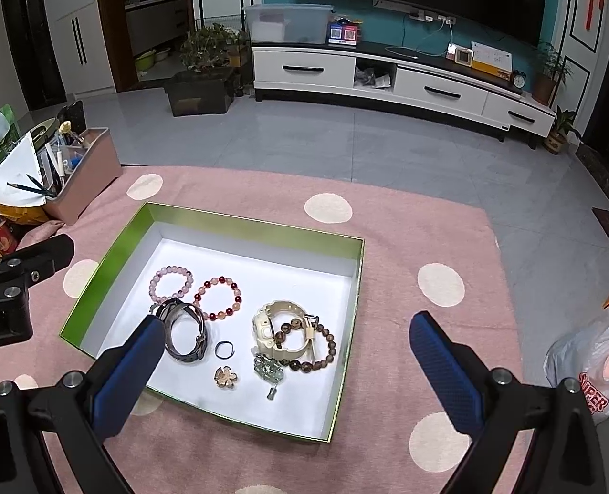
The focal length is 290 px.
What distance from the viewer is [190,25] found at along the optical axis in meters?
1.521

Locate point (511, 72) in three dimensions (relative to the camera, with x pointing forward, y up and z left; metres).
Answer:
(1.362, 1.158, -1.447)

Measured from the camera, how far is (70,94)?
6.550ft

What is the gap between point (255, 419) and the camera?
9.87 inches

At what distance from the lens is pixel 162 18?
2.262 meters

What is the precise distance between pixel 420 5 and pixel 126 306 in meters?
2.000

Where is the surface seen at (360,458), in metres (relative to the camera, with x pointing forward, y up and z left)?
(0.228, -0.207, -0.057)

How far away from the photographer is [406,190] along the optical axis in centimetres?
119.8

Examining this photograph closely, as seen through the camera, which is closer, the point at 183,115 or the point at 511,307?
the point at 511,307

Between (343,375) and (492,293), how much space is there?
27.0 centimetres

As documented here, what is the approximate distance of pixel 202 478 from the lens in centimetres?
20.6

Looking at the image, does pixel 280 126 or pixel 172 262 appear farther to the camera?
pixel 280 126

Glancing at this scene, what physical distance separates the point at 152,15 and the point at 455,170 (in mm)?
3246

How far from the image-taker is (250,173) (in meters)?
0.487

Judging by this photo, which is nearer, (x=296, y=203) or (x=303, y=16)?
(x=296, y=203)

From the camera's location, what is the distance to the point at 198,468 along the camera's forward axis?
21.3 centimetres

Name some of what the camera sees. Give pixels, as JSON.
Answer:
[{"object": "green box", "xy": [343, 342]}]

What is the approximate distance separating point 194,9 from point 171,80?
0.614 m
